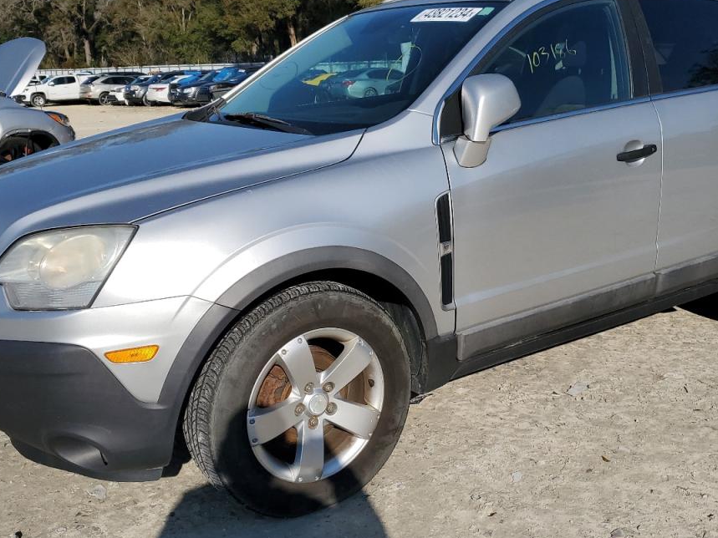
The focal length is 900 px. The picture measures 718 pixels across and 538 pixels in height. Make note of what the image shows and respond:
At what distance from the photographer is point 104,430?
8.95ft

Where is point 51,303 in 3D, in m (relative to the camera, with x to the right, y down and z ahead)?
(-0.91, 0.10, 2.71)

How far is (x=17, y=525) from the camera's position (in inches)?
125

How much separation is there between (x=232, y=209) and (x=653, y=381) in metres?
2.33

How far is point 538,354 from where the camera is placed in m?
4.53

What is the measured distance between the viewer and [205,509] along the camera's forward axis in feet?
10.6

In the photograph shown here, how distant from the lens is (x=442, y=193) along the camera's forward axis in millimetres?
3170

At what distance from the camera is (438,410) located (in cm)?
394

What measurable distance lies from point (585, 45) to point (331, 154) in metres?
1.36

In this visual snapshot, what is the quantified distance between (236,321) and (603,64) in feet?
6.52

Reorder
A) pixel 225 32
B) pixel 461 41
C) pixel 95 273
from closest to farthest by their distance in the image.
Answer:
pixel 95 273 < pixel 461 41 < pixel 225 32

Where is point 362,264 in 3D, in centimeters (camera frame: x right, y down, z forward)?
(1, -2, 300)

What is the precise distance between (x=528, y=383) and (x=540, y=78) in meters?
1.44

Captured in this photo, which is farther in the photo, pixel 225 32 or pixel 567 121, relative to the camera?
pixel 225 32

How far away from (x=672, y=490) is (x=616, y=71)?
69.0 inches

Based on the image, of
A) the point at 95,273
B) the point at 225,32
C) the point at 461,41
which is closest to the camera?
the point at 95,273

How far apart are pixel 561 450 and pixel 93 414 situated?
1.79 metres

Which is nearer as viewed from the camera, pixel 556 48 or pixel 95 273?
pixel 95 273

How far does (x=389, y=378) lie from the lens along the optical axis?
3.16 meters

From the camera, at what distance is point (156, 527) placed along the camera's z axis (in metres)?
3.13

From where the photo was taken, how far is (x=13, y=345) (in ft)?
8.93

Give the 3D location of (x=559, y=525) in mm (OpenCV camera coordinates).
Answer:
(672, 856, 3010)

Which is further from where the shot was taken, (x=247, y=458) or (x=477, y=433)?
(x=477, y=433)
